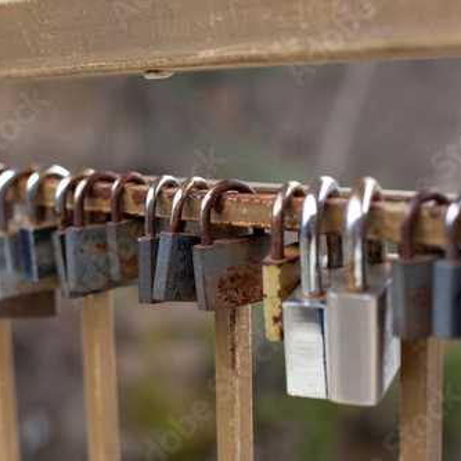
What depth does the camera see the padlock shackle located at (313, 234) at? 40.7 cm
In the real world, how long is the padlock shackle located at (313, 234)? 4.7 cm
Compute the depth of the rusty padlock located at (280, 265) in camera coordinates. 41.4 cm
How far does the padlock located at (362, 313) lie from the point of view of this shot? 39.3 cm
